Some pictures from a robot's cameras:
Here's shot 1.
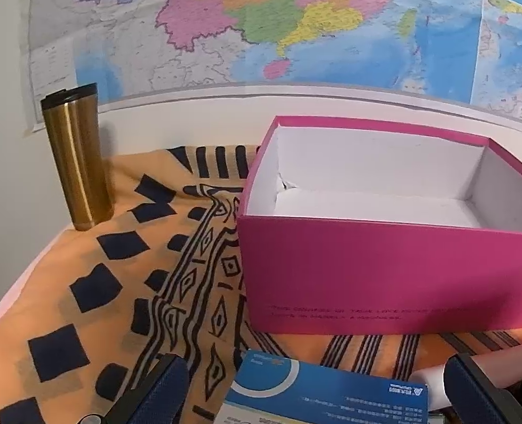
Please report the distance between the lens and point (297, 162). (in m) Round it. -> 0.41
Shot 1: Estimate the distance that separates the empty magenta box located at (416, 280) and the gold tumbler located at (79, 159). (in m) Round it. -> 0.41
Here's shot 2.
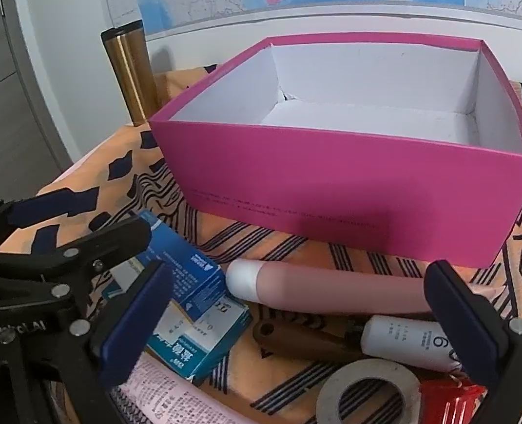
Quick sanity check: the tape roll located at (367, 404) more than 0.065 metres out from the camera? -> Yep
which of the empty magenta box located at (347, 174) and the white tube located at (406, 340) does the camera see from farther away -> empty magenta box
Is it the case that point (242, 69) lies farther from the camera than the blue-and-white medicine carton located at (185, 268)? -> Yep
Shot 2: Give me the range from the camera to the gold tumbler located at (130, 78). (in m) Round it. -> 0.47
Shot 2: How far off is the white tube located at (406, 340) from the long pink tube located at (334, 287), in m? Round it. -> 0.05
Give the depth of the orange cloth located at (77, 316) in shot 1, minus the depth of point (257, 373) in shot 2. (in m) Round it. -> 0.08
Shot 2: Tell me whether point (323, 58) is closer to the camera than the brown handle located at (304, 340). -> Nope
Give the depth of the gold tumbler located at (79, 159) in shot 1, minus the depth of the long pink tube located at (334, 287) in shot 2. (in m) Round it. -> 0.20
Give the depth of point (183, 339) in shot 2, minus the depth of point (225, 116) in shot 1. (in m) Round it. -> -0.26
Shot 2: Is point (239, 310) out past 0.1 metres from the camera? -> Yep
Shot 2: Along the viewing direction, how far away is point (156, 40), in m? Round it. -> 0.55
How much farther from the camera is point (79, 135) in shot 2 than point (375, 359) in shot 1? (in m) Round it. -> 0.96
